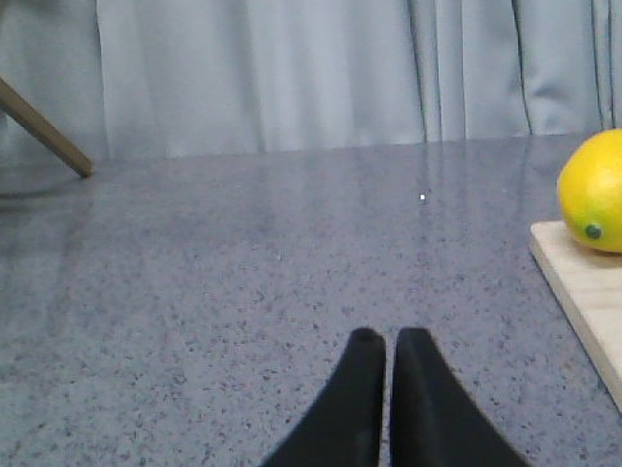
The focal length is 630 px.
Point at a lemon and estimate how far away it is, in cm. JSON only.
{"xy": [620, 190], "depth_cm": 33.9}
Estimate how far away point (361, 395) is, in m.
0.09
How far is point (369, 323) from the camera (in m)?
0.35
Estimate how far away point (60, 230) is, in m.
0.53
